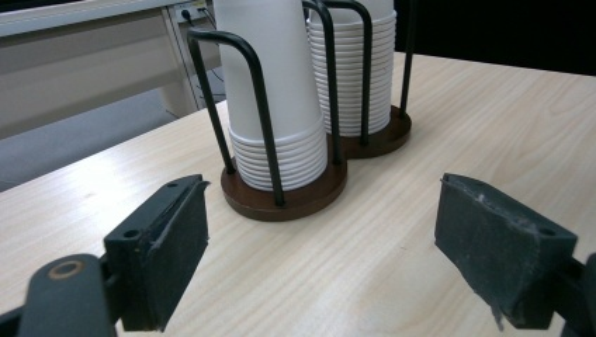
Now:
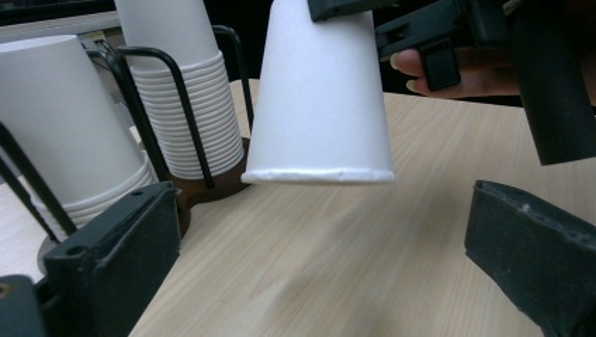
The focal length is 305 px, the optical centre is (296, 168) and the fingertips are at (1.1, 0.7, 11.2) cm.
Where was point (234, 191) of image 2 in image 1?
[386, 151]
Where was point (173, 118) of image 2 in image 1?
[353, 73]
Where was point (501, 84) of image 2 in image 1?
out of view
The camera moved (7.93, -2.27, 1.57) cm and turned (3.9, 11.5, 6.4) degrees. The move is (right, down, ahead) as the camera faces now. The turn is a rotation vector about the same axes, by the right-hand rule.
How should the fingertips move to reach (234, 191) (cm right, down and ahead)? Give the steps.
Match in image 1: (386, 151)
Lens distortion: small
With the camera's turn undone = (386, 151) rotated by (-3.9, -11.5, -6.4) degrees = (321, 166)
Parallax in x = 321 - 234 = 87 px
Pixels from centre = 321 - 296 = 25 px
Depth = (focal length × move right - pixels from centre × move ahead) / parallax = (305 × 7.93 - 25 × 1.57) / 87 = (2418.65 - 39.25) / 87 = 2379.4 / 87 = 27.3 cm
Right of the camera = (x - centre x) × depth / focal length = (234 - 296) × 27.3 / 305 = -5.5 cm
Down from the camera = (y - centre y) × depth / focal length = (191 - 168) × 27.3 / 305 = 2.1 cm
From the fingertips = (right, down, depth) - fingertips = (-5.5, 2.1, 27.3) - (1.1, 0.7, 11.2) = (-6.6, 1.4, 16.1) cm
Between the fingers? no
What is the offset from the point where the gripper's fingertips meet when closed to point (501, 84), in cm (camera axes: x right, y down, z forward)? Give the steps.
Match in image 1: out of view, so can't triangulate
Depth ≈ 17.8 cm
Right of the camera = (x - centre x) × depth / focal length = (501 - 296) × 17.8 / 305 = 12.0 cm
Down from the camera = (y - centre y) × depth / focal length = (84 - 168) × 17.8 / 305 = -4.9 cm
From the fingertips = (right, down, depth) - fingertips = (12.0, -4.9, 17.8) - (1.1, 0.7, 11.2) = (10.9, -5.6, 6.6) cm
Between the fingers? no
